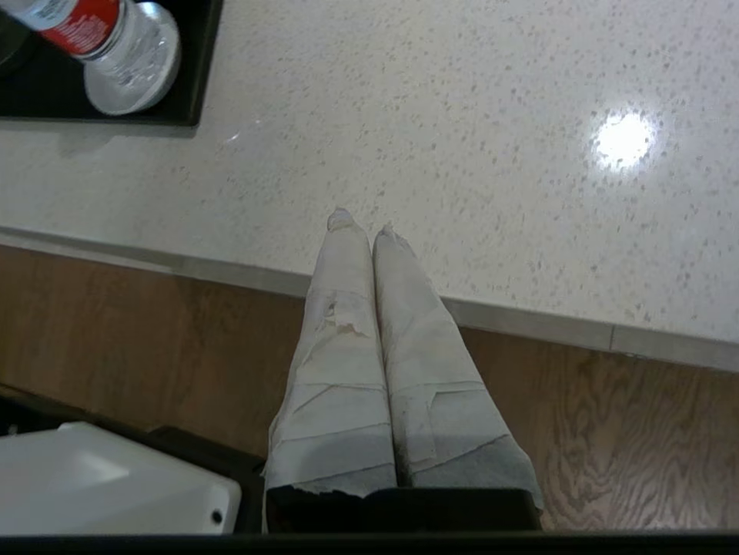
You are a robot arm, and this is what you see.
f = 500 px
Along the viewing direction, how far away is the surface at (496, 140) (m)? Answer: 0.325 metres
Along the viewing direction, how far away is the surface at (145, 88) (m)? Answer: 0.394 metres
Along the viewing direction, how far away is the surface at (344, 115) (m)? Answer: 0.358 metres
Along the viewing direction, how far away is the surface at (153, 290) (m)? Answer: 1.435 metres
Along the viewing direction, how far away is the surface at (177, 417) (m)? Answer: 1.377 metres
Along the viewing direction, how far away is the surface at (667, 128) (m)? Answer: 0.300 metres
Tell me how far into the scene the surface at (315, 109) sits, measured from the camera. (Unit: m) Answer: 0.365 metres
